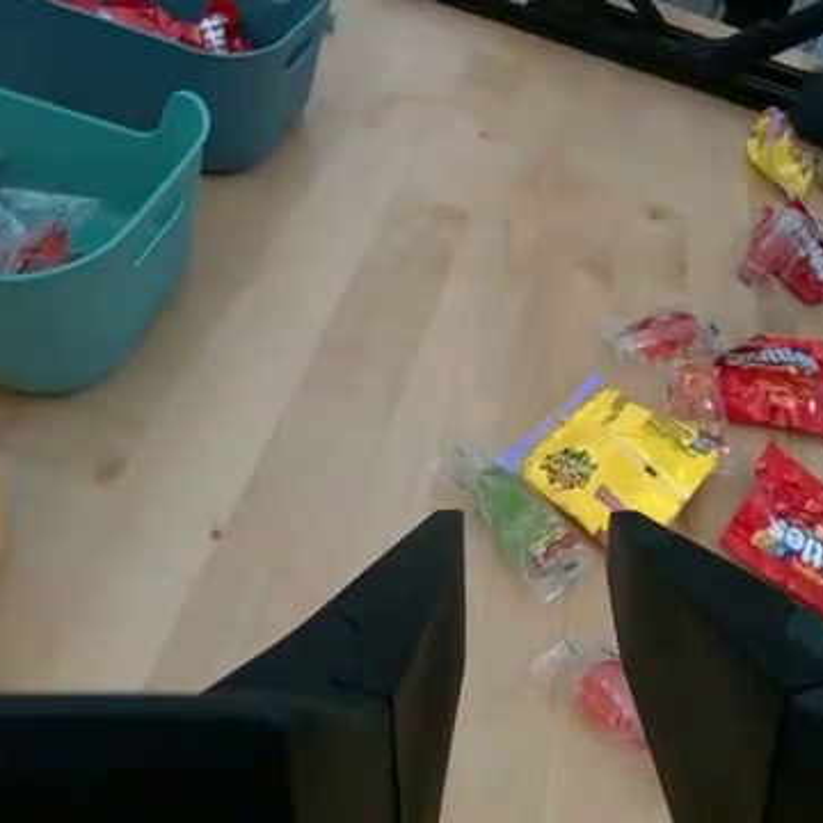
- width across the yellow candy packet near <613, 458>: 75 mm
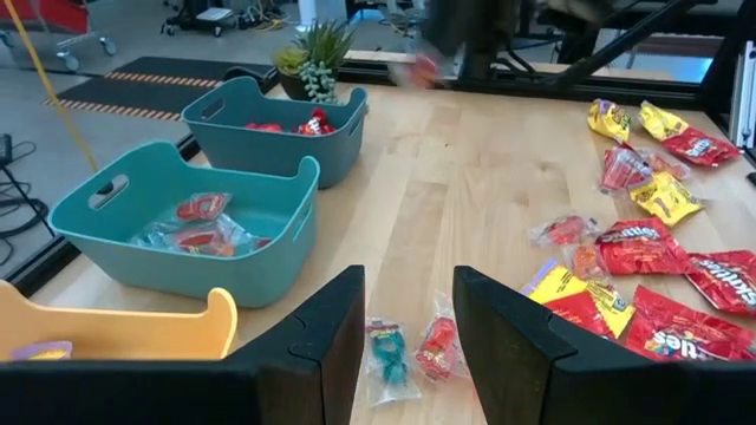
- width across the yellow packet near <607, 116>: 59 mm
